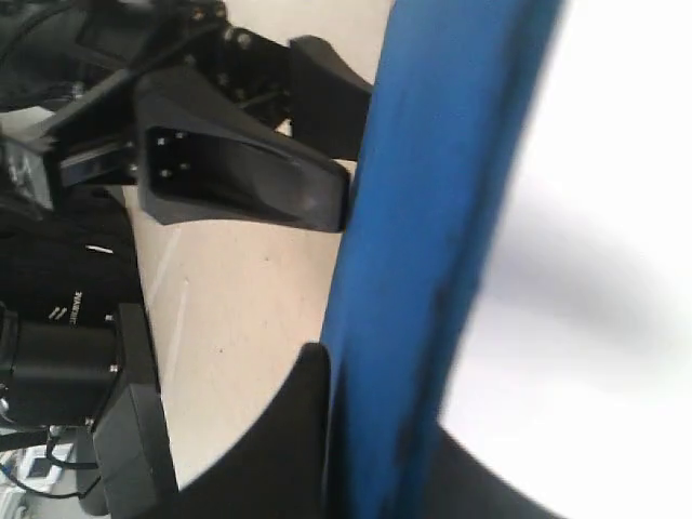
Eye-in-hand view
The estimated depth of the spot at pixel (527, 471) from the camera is 19.6 centimetres.
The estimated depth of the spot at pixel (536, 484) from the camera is 19.2 centimetres.
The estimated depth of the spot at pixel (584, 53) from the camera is 20.9 centimetres.
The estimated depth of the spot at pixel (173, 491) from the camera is 50.2 centimetres.
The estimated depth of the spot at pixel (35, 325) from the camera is 51.0 centimetres.
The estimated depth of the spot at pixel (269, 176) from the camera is 16.4 centimetres.
